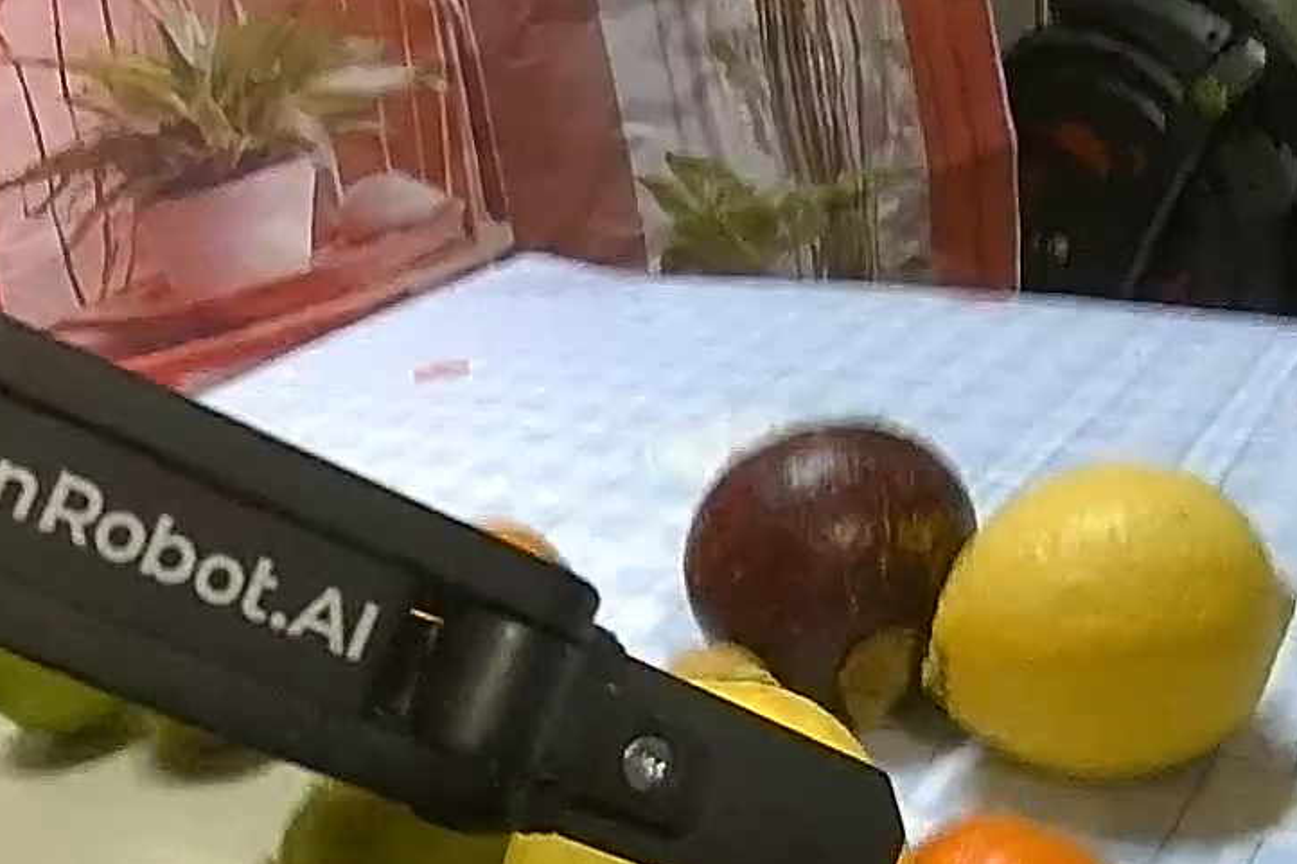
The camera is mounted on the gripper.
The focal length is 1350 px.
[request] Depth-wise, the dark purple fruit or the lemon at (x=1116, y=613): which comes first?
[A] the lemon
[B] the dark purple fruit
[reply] [A] the lemon
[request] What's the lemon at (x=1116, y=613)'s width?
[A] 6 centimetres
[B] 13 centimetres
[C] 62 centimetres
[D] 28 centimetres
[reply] [A] 6 centimetres
